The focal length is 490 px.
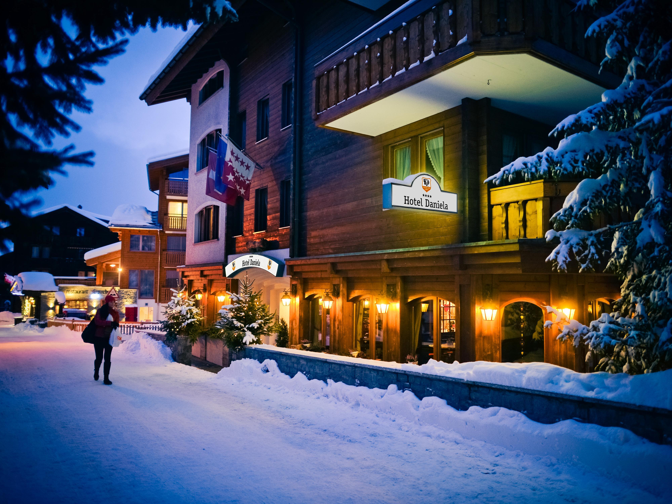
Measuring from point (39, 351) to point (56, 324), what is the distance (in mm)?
16862

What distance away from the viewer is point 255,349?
13.2 meters

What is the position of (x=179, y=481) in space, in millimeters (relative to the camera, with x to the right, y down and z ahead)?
(-1769, 2596, 5575)

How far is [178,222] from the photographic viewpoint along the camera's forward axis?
4059 centimetres

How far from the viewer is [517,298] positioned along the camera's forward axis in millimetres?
10342

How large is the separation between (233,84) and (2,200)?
20.2 metres

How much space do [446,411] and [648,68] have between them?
18.4ft

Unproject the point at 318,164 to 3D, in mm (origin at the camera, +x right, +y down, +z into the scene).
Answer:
(-572, -2942, 16386)

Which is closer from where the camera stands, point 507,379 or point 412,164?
point 507,379

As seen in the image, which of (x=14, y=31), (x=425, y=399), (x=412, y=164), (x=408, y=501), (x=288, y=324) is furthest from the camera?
(x=288, y=324)

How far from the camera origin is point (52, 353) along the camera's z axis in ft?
61.0

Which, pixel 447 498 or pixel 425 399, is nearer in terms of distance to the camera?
pixel 447 498

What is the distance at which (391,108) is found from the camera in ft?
38.4

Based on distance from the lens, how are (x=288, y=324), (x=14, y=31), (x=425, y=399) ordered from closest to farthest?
(x=14, y=31) → (x=425, y=399) → (x=288, y=324)

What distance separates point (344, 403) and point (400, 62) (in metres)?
7.19

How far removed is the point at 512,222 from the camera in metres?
10.4

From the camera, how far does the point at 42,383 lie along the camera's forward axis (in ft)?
38.4

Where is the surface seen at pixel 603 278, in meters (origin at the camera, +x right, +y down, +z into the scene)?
(6.12, 0.62, 10.93)

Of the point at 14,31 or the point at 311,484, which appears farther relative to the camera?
the point at 311,484

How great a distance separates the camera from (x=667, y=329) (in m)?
5.88

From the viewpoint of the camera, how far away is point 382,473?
5.89 meters

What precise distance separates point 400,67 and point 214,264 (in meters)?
14.3

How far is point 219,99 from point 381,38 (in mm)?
13804
